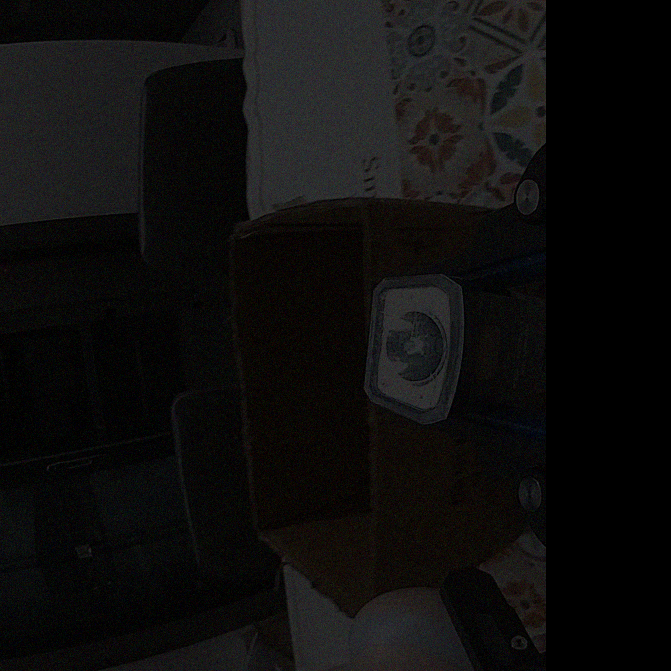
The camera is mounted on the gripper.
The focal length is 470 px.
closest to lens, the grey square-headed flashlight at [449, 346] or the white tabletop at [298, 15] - The grey square-headed flashlight
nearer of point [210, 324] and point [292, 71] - Point [292, 71]
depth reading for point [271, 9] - 51.1cm
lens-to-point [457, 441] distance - 22.6cm
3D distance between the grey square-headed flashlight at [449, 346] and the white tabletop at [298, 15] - 54.0cm
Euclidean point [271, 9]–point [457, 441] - 57.2cm
